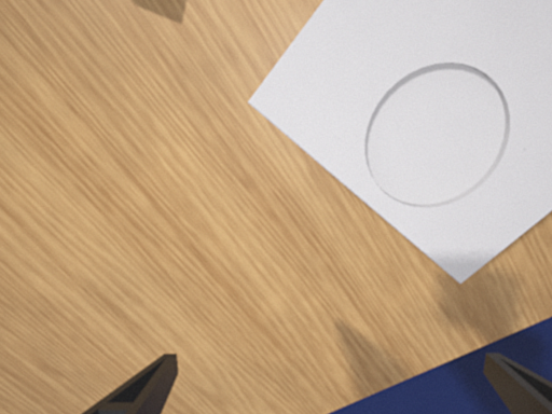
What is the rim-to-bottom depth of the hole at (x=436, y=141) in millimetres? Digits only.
4

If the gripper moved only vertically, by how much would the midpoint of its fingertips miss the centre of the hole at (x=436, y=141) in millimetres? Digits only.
67

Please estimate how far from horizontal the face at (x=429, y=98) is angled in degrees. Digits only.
0

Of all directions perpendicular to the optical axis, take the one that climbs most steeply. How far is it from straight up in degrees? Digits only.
68

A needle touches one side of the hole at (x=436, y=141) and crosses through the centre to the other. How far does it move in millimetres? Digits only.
54

